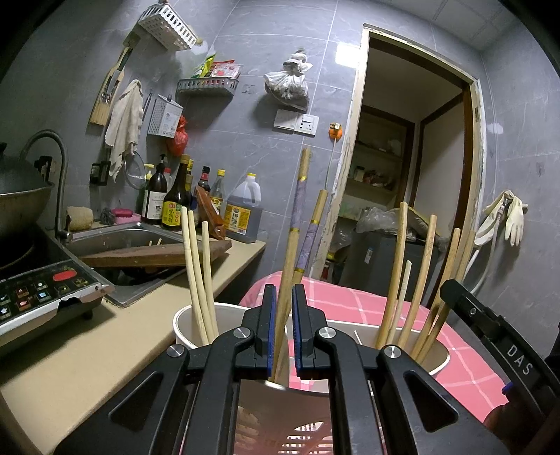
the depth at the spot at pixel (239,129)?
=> 80.1 cm
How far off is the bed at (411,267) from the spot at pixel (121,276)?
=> Bed not found
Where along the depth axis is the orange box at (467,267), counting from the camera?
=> Not in this picture
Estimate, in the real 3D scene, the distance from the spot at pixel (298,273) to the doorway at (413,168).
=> 216.7 cm
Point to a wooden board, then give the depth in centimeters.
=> (154,255), 33.0 cm
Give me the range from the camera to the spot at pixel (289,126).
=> 77.2 cm
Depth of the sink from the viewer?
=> 58.6 cm
